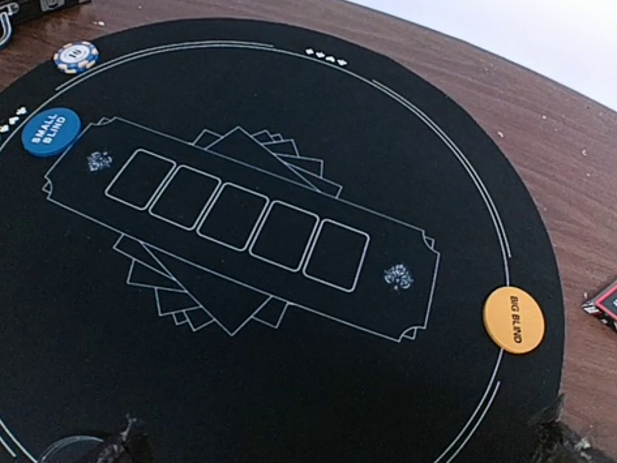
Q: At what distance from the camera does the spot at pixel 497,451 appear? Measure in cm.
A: Approx. 22.3 cm.
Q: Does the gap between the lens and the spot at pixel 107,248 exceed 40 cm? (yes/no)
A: No.
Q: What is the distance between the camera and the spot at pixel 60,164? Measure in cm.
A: Approx. 28.0 cm.
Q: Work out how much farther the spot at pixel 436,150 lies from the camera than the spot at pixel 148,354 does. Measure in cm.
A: Approx. 12.8 cm.
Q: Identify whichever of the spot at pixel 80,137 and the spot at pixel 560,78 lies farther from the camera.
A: The spot at pixel 560,78.
